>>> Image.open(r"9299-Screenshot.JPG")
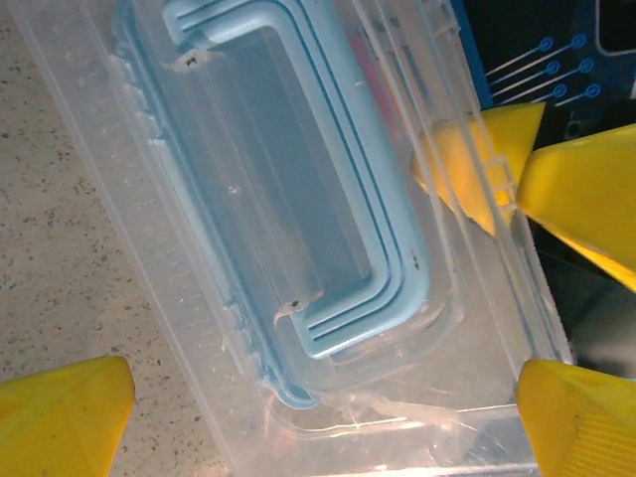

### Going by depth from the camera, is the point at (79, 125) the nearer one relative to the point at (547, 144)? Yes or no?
No

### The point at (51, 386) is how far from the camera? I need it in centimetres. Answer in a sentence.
The range from the camera to the point at (51, 386) is 7.4 centimeters.

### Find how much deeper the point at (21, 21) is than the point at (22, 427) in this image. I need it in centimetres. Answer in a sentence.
Along the optical axis, the point at (21, 21) is offset behind the point at (22, 427) by 17.8 centimeters.

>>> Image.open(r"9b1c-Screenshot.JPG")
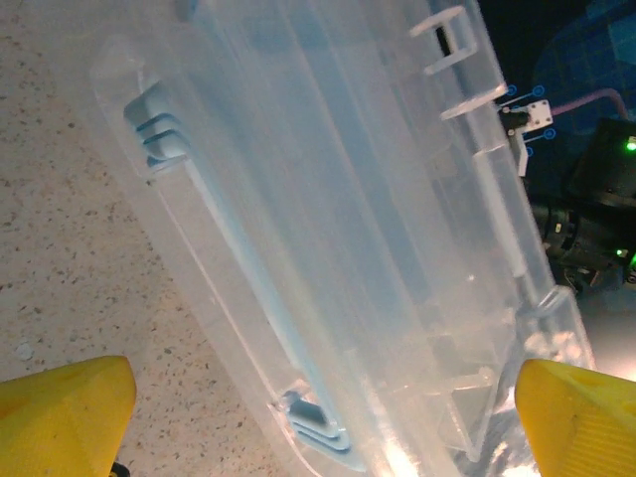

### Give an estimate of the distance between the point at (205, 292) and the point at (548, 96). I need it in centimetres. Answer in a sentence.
The vector from the point at (205, 292) to the point at (548, 96) has a length of 64.2 centimeters.

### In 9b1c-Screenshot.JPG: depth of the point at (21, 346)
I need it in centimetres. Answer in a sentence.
The z-distance from the camera to the point at (21, 346) is 18.4 centimeters.

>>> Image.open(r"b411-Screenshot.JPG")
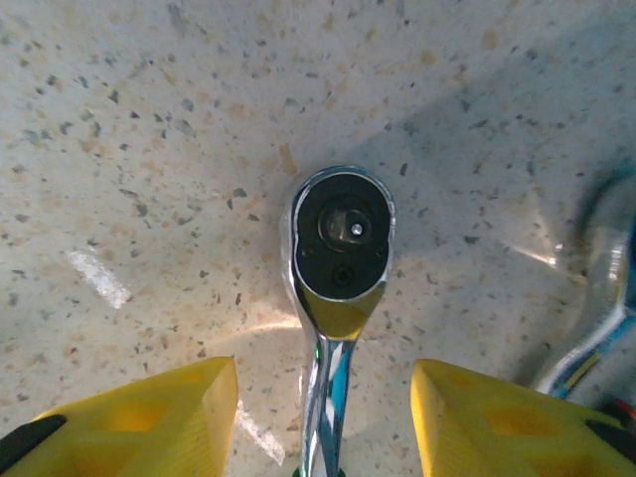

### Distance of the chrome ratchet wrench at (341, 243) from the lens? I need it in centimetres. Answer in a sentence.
The depth of the chrome ratchet wrench at (341, 243) is 8.7 centimeters.

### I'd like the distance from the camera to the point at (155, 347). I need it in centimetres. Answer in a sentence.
The scene depth at the point at (155, 347) is 10.3 centimeters.

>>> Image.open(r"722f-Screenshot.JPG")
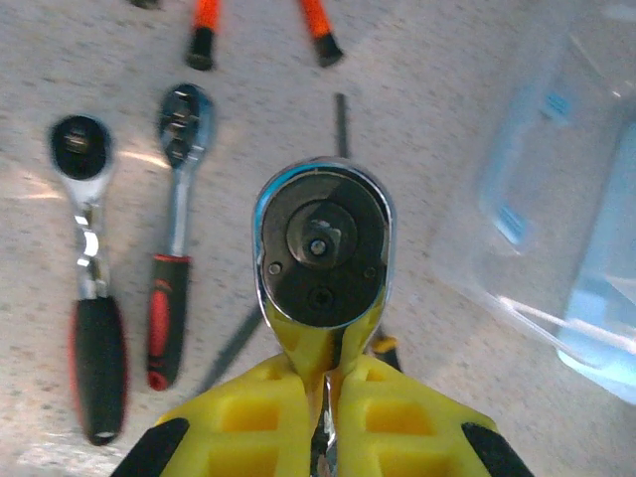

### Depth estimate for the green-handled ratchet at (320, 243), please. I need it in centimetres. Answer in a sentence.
The green-handled ratchet at (320, 243) appears at a camera distance of 7.4 centimeters.

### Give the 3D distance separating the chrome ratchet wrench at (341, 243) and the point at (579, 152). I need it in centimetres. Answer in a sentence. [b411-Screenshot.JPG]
The Euclidean distance from the chrome ratchet wrench at (341, 243) to the point at (579, 152) measures 7.6 centimeters.

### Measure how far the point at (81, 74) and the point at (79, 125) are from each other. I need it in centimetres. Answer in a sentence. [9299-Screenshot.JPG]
From the point at (81, 74) to the point at (79, 125) it is 3.7 centimeters.

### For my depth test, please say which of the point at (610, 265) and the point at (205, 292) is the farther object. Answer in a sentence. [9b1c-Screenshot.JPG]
From the camera's viewpoint, the farther of the point at (610, 265) and the point at (205, 292) is the point at (610, 265).

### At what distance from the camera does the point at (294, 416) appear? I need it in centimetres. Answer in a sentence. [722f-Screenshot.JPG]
The distance from the camera to the point at (294, 416) is 6.4 centimeters.

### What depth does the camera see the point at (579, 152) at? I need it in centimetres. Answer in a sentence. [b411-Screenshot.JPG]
The distance between the lens and the point at (579, 152) is 10.8 centimeters.

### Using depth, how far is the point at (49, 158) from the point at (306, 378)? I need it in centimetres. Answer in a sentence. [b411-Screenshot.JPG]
Taking depth into account, the point at (49, 158) and the point at (306, 378) are 8.7 centimeters apart.

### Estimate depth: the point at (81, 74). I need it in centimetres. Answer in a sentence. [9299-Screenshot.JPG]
Seen from the camera, the point at (81, 74) lies at a depth of 25.6 centimeters.

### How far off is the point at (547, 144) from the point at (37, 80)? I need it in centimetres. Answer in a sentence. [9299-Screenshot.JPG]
The distance of the point at (37, 80) from the point at (547, 144) is about 29.1 centimeters.

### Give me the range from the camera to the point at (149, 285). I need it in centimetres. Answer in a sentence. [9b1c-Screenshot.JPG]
The estimated depth of the point at (149, 285) from the camera is 23.5 centimeters.

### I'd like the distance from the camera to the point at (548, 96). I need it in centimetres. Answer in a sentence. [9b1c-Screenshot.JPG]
The point at (548, 96) is at a depth of 62.8 centimeters.

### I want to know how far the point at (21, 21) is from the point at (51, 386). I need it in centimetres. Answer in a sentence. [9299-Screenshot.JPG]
Measured in 3D, the distance from the point at (21, 21) to the point at (51, 386) is 26.9 centimeters.

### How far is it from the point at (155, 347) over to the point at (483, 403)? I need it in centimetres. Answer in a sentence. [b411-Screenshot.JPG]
The vector from the point at (155, 347) to the point at (483, 403) has a length of 8.1 centimeters.

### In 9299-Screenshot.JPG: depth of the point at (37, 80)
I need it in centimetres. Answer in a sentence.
Seen from the camera, the point at (37, 80) lies at a depth of 24.0 centimeters.

